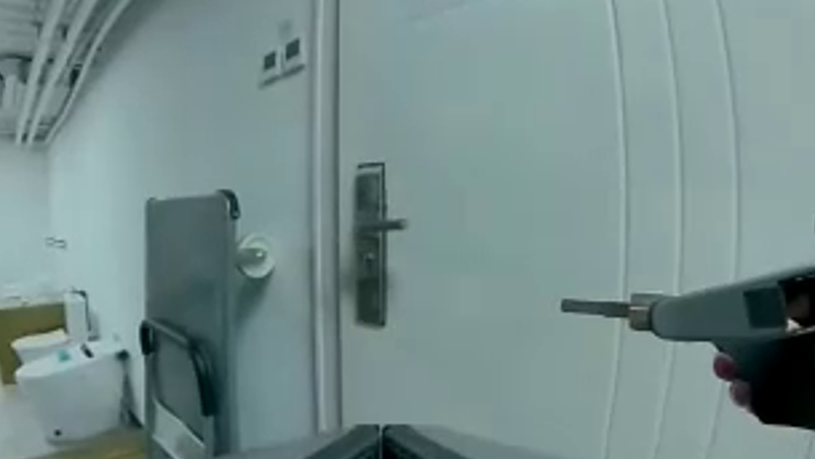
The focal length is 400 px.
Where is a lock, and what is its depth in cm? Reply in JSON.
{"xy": [370, 244], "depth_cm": 82.8}
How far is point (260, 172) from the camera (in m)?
1.151
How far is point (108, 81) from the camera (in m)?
2.328
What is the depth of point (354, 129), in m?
0.858
